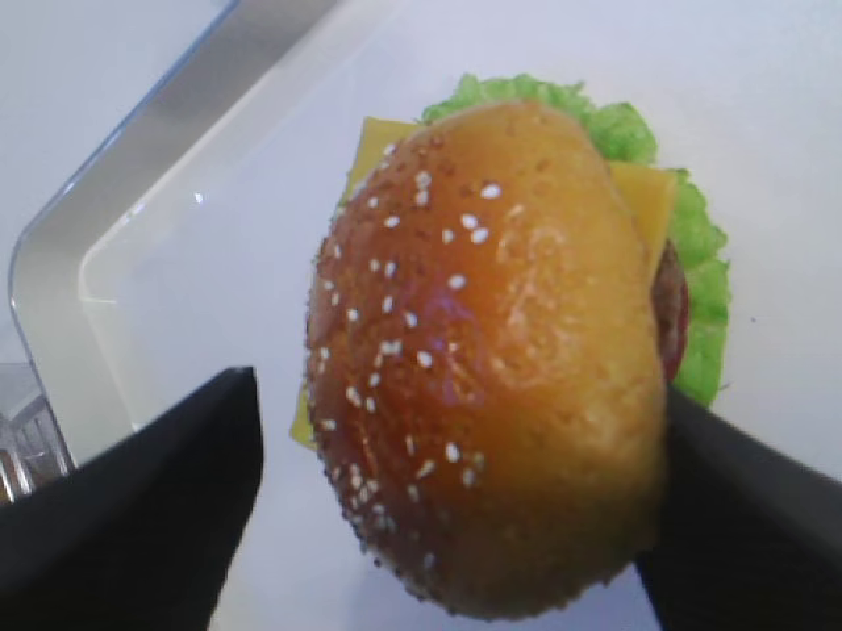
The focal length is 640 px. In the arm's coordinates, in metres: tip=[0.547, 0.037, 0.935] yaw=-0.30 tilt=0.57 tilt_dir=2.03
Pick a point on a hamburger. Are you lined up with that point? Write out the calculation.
Hamburger: at (494, 347)
Spot straight below the gripper: (428, 434)
Error right in the picture ≈ 0.023 m
Error up in the picture ≈ 0.018 m
Picture right, in the arm's axes = (cos(yaw), sin(yaw)) = (cos(-0.30), sin(-0.30)) = (0.955, -0.296)
Picture up, in the arm's axes = (-sin(yaw), cos(yaw)) = (0.296, 0.955)
Move = error right × picture right + error up × picture up = 0.023 × (0.955, -0.296) + 0.018 × (0.296, 0.955) = (0.027, 0.010) m
New position = tip + move = (0.547, 0.037) + (0.027, 0.010) = (0.574, 0.047) m
Length of the move = √(0.027² + 0.010²) = 0.029 m
Lined up (within 0.02 m)? 0.029 ≥ 0.02, so no
